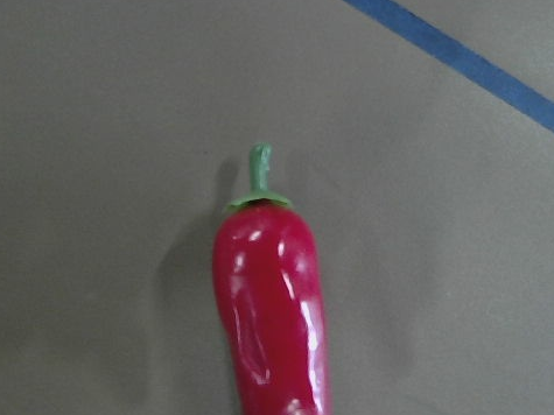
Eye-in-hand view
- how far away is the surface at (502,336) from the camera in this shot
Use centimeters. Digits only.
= 19.6
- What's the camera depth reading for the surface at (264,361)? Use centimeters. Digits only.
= 16.4
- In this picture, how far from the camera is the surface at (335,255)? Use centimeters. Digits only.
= 18.9
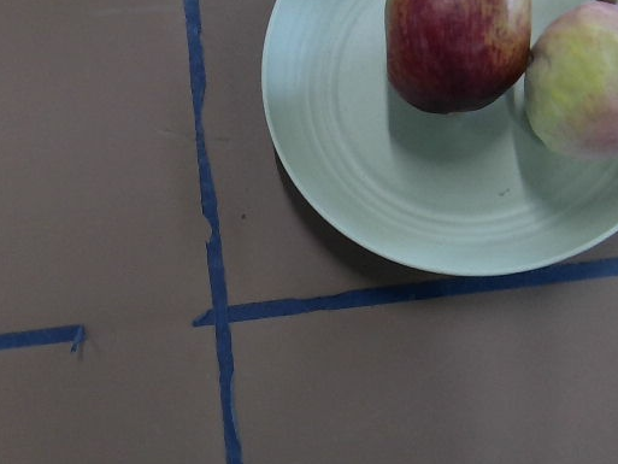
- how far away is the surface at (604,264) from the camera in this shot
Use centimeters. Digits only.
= 30.1
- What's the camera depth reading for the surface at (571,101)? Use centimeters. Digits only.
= 24.7
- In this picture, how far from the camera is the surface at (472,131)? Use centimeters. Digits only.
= 31.5
